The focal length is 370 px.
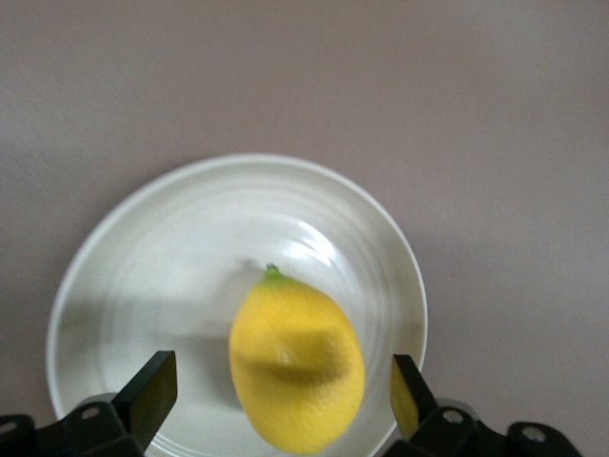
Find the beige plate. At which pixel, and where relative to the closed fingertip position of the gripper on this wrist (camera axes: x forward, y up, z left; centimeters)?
(143, 266), offset (2.1, 4.5, 7.3)

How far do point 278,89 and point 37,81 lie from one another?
4.62 inches

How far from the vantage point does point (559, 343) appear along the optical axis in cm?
29.3

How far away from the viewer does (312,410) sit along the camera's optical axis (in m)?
0.155

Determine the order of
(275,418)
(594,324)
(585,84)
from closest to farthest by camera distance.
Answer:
(275,418) < (585,84) < (594,324)

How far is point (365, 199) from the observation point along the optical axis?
0.208 m

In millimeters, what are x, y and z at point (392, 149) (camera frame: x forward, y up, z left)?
(231, 52, -53)

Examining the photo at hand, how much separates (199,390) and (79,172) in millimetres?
129

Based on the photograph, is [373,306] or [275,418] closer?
[275,418]

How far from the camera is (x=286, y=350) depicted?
16.0cm

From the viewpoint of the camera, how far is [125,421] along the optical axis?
0.370ft

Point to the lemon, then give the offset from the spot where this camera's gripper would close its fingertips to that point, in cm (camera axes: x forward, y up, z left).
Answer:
[297,367], offset (-0.7, 0.5, -0.6)

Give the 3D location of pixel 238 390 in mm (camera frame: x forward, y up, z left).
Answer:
(172, -74, 32)

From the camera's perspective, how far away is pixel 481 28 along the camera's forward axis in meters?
0.246

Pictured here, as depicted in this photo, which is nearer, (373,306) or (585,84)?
(373,306)

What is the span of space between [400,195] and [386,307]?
7.1cm

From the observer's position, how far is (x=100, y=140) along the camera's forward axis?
7.24 inches

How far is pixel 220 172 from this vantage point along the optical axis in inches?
7.40

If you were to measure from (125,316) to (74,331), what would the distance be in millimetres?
22
